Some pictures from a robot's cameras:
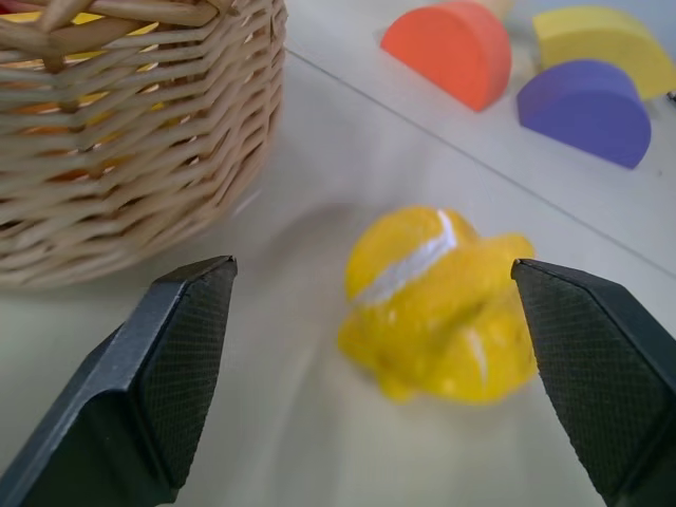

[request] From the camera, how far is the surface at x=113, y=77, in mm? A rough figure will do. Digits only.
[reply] 96
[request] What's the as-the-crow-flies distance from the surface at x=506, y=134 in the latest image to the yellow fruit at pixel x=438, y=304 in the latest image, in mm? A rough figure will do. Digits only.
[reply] 238
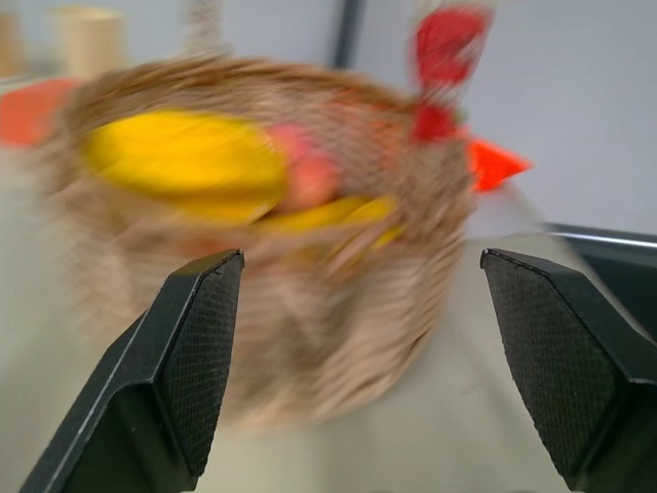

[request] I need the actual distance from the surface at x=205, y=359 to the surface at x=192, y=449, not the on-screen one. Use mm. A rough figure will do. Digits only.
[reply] 15
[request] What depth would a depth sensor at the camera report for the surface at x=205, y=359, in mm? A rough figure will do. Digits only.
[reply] 74
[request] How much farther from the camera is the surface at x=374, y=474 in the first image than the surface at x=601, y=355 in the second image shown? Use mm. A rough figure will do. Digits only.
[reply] 77
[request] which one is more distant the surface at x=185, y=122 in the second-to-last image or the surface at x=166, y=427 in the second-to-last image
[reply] surface at x=185, y=122 in the second-to-last image
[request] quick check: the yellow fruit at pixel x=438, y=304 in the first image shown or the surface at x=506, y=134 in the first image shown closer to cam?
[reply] yellow fruit at pixel x=438, y=304 in the first image shown
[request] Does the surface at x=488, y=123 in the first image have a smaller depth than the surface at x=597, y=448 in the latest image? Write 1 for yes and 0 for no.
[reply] 0
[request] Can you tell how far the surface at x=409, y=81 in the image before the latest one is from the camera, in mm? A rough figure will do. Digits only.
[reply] 322
